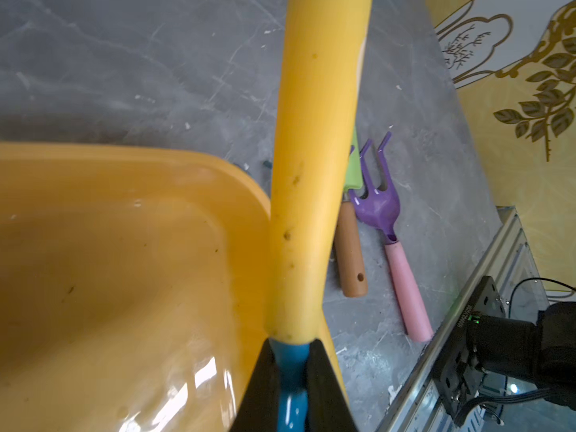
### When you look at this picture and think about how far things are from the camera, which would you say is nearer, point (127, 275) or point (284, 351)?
point (284, 351)

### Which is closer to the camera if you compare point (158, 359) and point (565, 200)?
point (158, 359)

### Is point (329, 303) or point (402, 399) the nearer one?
point (329, 303)

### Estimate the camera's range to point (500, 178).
roughly 21 inches

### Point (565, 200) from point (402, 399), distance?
roughly 19 inches

